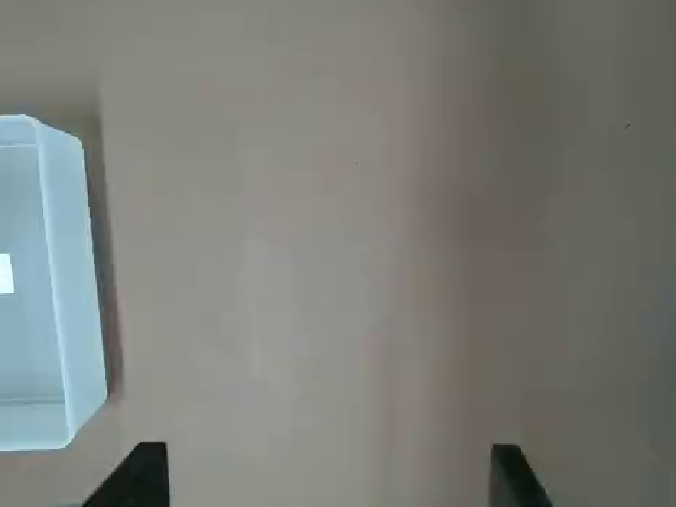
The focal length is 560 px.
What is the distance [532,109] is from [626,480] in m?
0.446

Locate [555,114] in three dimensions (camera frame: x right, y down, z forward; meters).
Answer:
(0.236, -0.150, 0.601)

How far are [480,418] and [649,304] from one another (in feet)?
0.759

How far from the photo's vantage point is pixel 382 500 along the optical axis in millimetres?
653

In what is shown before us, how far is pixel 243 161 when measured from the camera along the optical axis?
2.037ft

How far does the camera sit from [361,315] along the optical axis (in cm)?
63.2

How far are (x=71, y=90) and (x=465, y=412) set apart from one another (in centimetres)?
56.6

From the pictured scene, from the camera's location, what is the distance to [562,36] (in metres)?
0.593

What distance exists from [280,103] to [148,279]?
24.6 centimetres

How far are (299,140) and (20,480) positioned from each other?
1.706 feet

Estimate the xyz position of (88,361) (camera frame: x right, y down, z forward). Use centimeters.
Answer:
(-26.7, 11.7, 60.7)

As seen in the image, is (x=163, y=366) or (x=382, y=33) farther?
(x=163, y=366)

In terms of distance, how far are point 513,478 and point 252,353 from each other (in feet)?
1.793

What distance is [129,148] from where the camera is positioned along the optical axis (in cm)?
62.5

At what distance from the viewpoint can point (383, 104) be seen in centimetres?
60.8

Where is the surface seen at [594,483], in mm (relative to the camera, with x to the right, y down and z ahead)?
(304, 272, 638)

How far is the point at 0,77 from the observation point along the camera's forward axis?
624mm

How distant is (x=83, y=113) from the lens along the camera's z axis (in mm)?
624

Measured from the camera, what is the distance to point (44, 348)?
65.0 centimetres

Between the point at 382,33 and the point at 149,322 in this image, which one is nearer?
the point at 382,33
